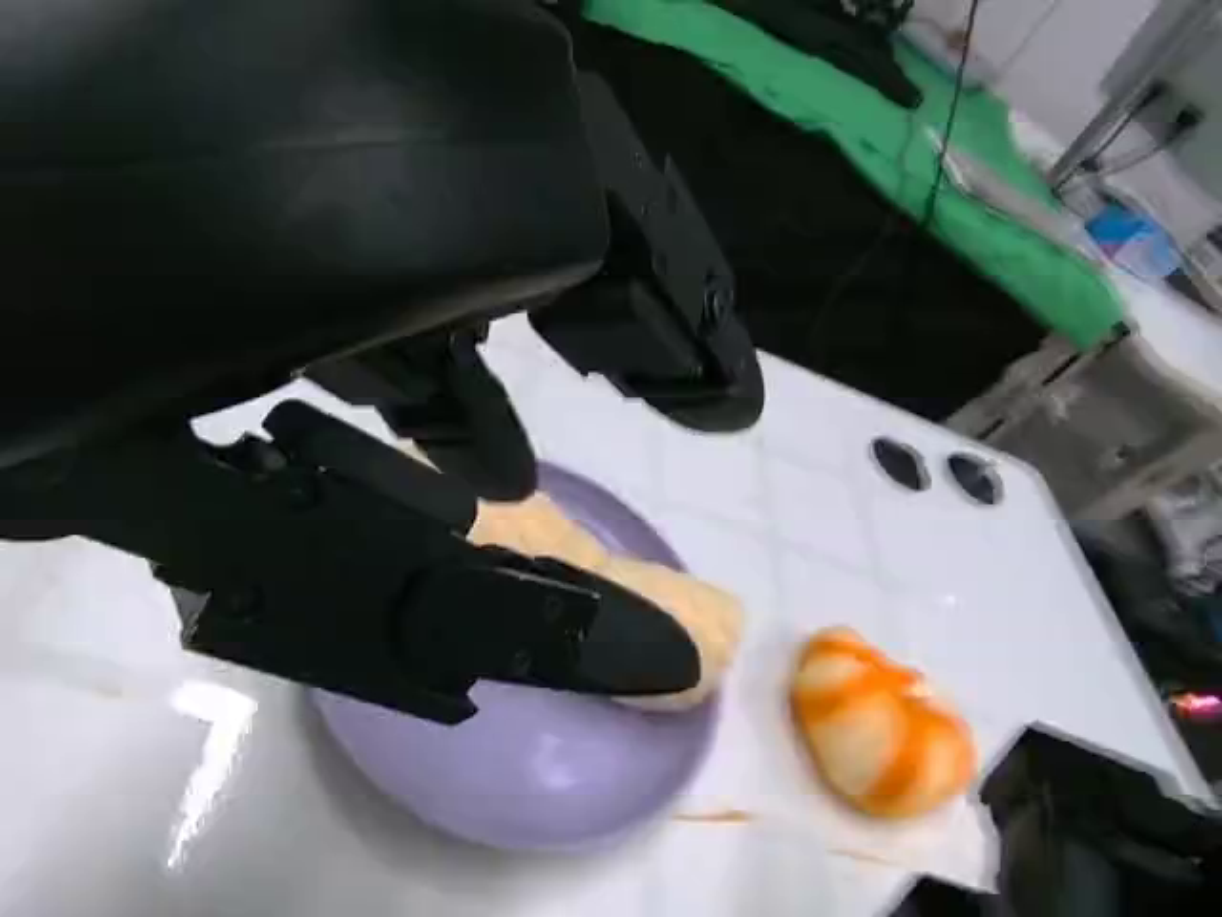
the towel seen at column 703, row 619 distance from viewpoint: 35.6 centimetres
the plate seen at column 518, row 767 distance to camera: 31.6 centimetres
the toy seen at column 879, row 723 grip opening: 10.1 centimetres
